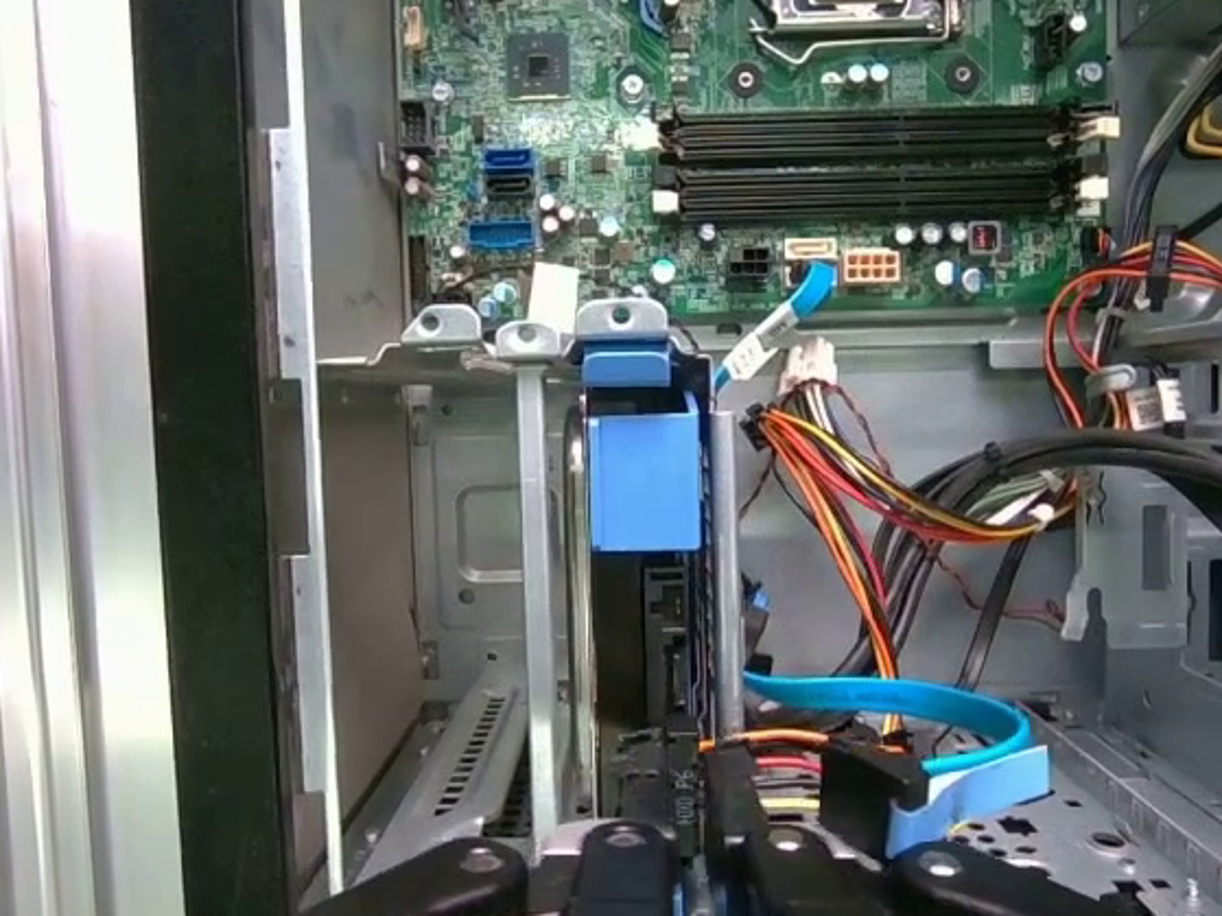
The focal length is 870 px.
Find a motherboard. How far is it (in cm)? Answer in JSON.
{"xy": [674, 106], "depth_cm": 30.0}
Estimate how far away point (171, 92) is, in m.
0.149
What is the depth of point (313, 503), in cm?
16.0
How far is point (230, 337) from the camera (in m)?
0.152
